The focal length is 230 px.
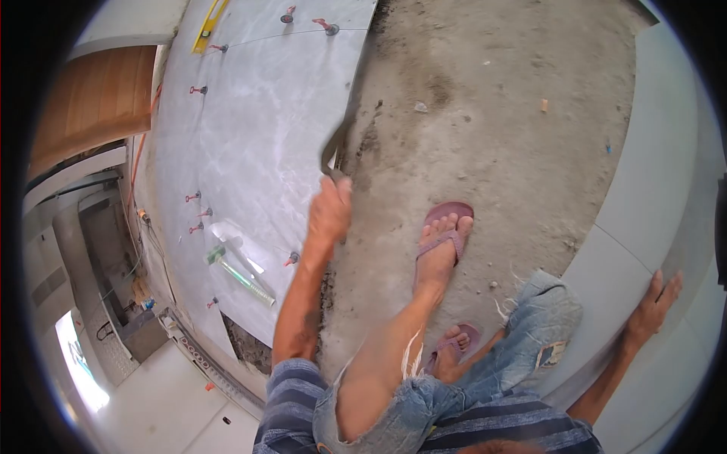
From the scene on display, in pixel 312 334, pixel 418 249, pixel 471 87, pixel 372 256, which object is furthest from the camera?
pixel 372 256

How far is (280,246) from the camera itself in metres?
0.635

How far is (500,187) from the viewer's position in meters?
0.428

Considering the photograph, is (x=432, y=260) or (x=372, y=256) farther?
(x=372, y=256)

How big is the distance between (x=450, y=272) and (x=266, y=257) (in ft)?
1.796

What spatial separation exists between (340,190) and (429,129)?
218mm

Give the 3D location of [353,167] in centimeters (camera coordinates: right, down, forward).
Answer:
(-5.6, -14.3, 51.6)

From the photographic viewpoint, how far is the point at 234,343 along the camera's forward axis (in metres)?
1.134

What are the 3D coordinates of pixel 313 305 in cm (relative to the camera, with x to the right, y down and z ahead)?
(-10.1, 11.8, 34.4)

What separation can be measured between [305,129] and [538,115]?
511mm

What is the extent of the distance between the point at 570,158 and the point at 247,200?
852mm

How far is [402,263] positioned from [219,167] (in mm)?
631

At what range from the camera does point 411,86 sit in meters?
0.411

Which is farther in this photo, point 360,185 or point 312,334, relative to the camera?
point 360,185

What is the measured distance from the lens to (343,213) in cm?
37.9

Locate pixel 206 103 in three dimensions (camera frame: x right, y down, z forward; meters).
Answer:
(-0.589, -0.436, 0.544)

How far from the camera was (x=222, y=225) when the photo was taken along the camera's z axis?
2.331ft

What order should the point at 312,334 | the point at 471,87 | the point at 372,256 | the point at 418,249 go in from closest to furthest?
the point at 312,334 < the point at 471,87 < the point at 418,249 < the point at 372,256

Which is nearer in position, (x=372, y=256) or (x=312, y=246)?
(x=312, y=246)

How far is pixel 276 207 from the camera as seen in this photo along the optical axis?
59.5 centimetres

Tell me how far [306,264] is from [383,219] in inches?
9.38

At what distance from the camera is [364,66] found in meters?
0.420

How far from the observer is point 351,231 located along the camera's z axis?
58.3 cm
